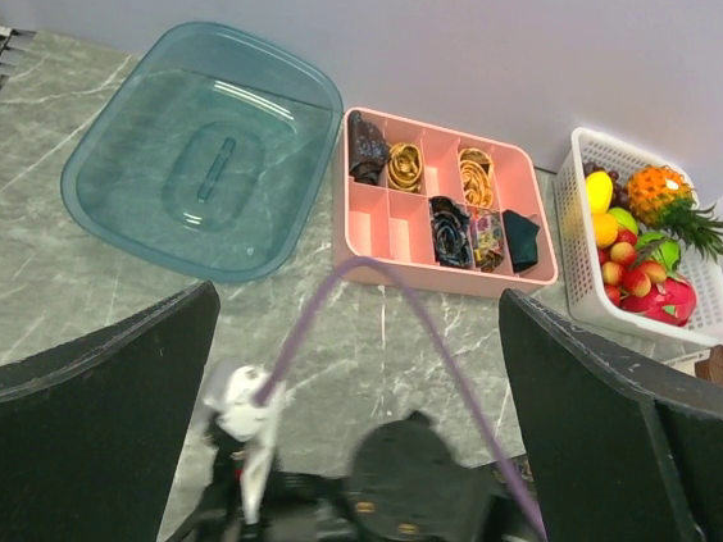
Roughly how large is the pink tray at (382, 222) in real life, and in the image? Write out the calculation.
Actual size ≈ 31.8 cm
Edges: (334, 183), (550, 237)
Size in the image = √((550 - 334)² + (237 - 183)²) = 223 px
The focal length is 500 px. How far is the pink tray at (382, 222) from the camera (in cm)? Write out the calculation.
Depth = focal length · actual size / size in the image = 500 · 31.8 / 223 = 71.3 cm
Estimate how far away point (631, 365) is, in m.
0.09
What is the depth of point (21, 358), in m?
0.48
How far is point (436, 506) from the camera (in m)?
0.24
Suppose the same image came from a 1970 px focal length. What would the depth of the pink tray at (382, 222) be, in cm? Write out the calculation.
Depth = focal length · actual size / size in the image = 1970 · 31.8 / 223 = 280.9 cm
